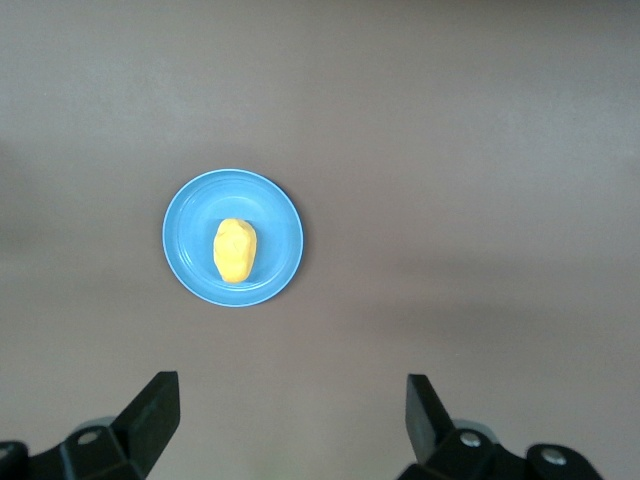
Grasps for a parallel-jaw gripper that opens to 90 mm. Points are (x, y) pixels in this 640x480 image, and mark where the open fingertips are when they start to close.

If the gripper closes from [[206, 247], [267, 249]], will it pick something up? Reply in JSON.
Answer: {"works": true}

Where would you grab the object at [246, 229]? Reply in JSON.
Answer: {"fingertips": [[211, 246], [263, 248]]}

